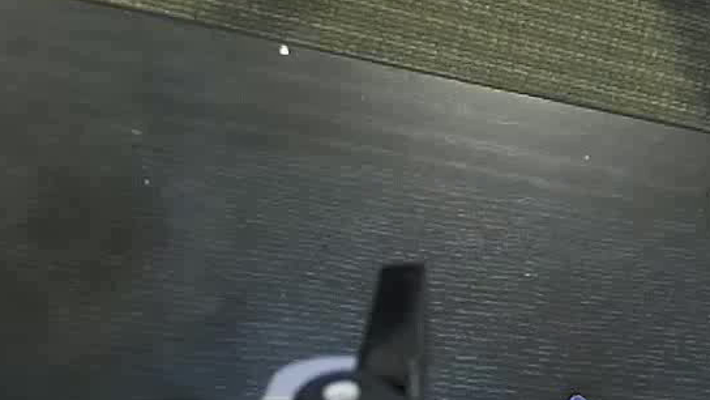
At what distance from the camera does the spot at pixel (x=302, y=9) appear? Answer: 134.7 cm
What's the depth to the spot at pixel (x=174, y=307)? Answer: 51.6 cm
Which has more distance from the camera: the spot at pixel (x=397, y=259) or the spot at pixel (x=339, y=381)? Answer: the spot at pixel (x=397, y=259)
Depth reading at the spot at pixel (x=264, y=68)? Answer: 49.9 cm
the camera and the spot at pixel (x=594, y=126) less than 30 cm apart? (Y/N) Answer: N
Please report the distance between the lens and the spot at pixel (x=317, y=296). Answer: 52.1 cm
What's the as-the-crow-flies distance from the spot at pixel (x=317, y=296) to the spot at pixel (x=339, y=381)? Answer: 40.3 cm
